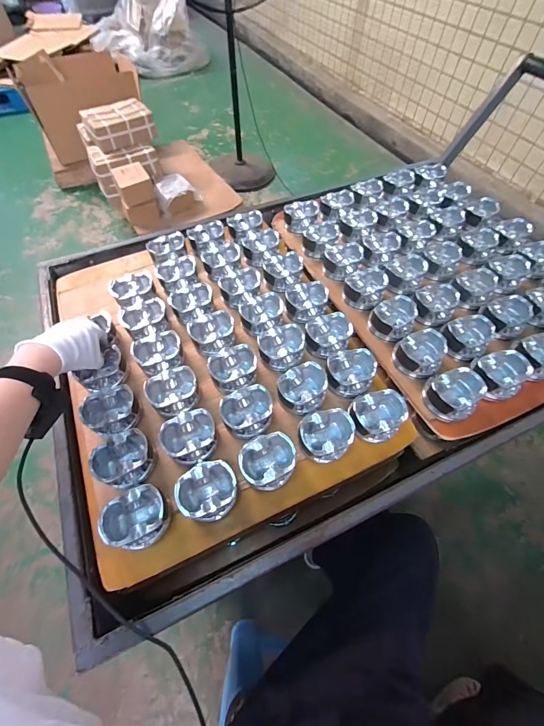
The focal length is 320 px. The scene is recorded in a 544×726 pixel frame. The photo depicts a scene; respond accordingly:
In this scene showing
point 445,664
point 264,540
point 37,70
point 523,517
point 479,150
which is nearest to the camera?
point 264,540

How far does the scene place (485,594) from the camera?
918 mm

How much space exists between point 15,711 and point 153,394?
0.400m

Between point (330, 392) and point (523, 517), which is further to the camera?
point (523, 517)

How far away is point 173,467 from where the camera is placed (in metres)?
0.496

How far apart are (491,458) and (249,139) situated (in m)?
2.153

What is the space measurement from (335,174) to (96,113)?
139.2cm

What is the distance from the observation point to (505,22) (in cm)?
164.6

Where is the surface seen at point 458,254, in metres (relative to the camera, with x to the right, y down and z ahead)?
(0.396, -0.230, 0.685)

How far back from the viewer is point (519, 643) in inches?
33.13

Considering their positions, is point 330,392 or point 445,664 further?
point 445,664

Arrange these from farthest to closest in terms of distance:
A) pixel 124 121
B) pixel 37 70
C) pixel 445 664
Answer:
pixel 37 70 → pixel 124 121 → pixel 445 664

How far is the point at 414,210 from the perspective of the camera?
30.87 inches

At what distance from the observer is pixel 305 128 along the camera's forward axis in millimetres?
2366

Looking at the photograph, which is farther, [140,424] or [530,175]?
[530,175]

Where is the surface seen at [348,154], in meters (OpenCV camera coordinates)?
(0.523, -1.439, 2.206)

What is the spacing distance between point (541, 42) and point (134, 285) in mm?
2259

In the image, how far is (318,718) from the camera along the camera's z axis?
1.257 ft

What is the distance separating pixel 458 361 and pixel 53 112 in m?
2.447

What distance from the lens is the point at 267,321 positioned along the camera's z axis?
0.592 meters

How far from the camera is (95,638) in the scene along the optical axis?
36.5cm

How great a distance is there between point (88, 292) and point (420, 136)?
2.593 m

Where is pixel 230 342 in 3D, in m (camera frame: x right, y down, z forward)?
(-0.077, -0.039, 0.586)
